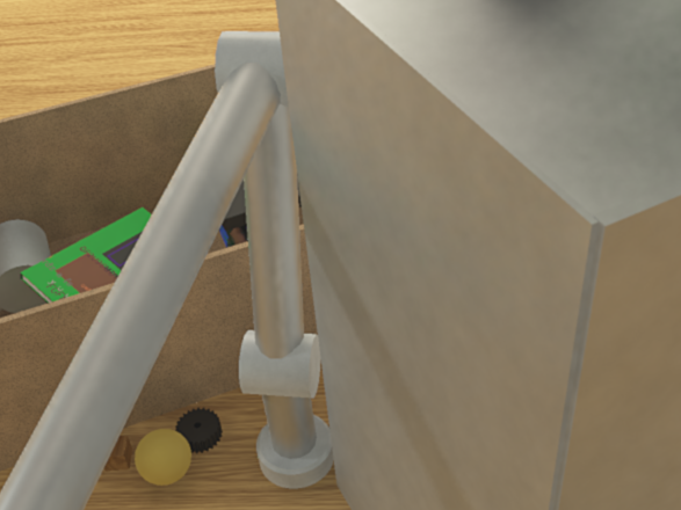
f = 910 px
The estimated depth of the gear at column 200, row 429 from the camera is 107.2 centimeters.
The estimated depth of pixel column 297, row 245 from the camera is 88.1 centimeters.
The estimated depth of pixel column 237, row 166 from the camera is 73.5 centimeters.
